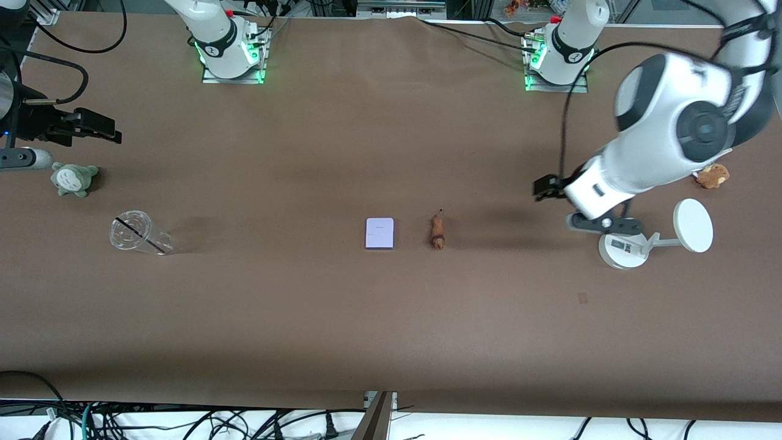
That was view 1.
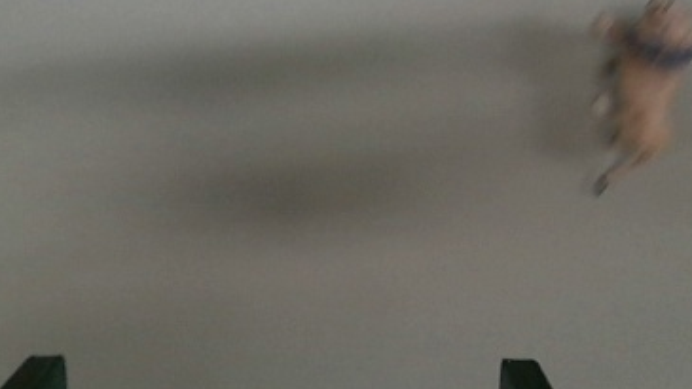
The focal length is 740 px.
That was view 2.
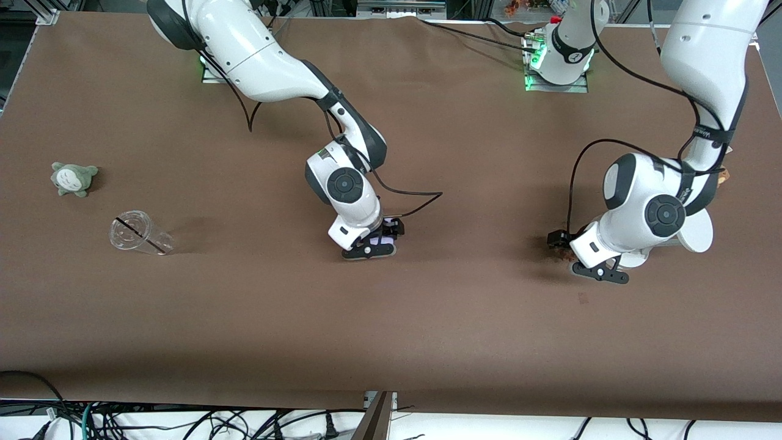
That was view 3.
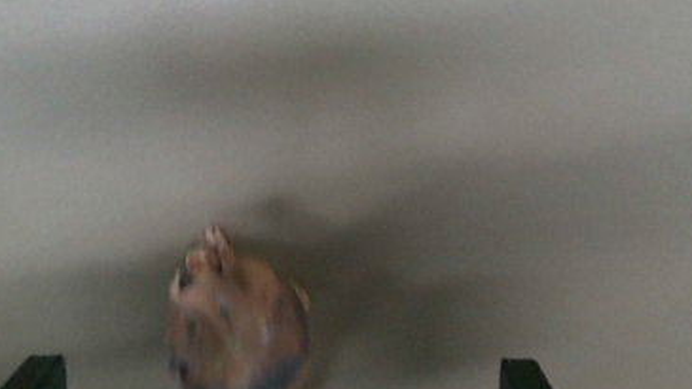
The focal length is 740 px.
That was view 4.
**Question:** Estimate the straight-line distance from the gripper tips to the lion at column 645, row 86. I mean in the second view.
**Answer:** 12.3 in.

